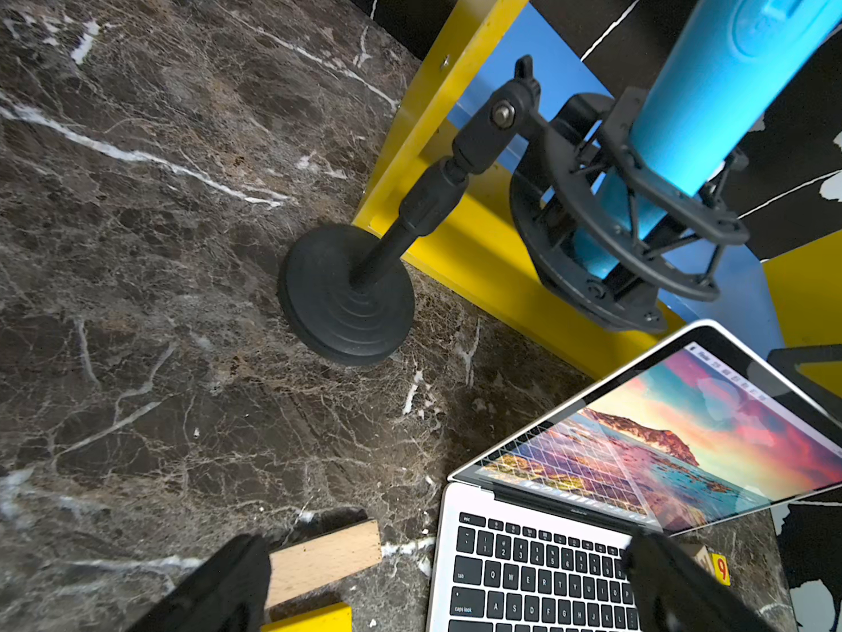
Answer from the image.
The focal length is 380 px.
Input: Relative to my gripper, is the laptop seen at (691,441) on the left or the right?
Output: right
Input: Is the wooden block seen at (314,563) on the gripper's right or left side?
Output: left
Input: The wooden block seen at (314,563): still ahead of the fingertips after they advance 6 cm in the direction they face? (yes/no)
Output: yes
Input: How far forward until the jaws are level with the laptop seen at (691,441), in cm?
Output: 12.7 cm
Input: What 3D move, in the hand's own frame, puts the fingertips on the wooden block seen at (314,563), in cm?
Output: 7.8 cm to the left / 12.7 cm down / 8.2 cm forward
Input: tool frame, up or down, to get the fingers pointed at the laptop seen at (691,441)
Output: down
